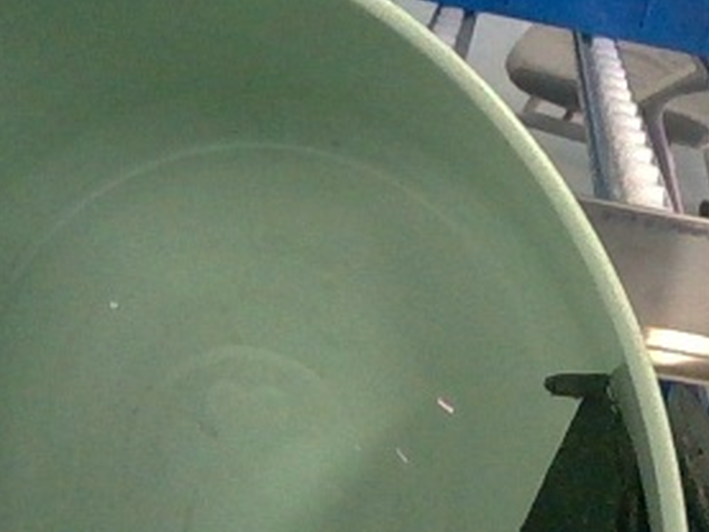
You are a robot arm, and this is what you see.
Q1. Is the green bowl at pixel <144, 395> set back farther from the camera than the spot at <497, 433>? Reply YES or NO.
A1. YES

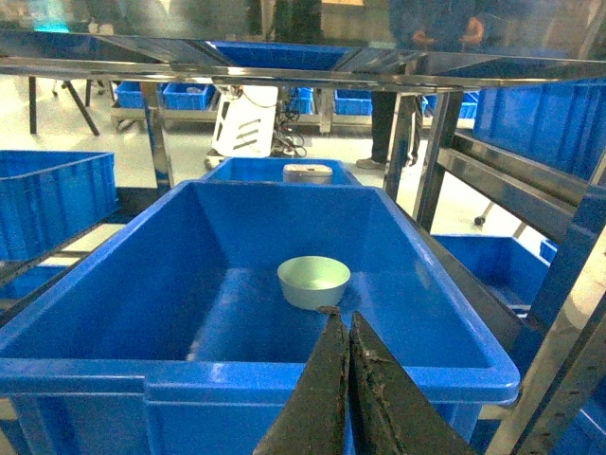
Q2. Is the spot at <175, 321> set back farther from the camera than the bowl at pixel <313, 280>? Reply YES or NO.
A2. NO

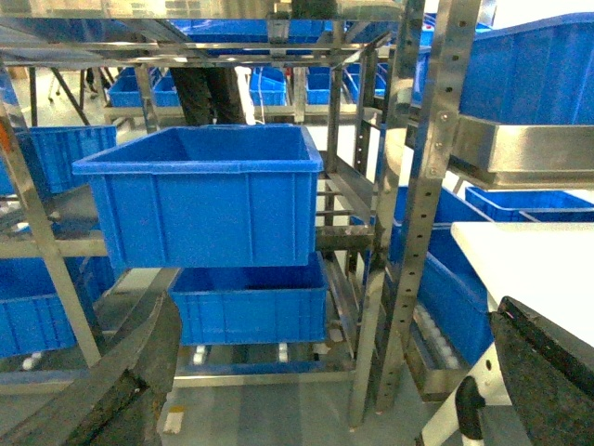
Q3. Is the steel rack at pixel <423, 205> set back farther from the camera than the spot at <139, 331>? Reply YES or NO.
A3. YES

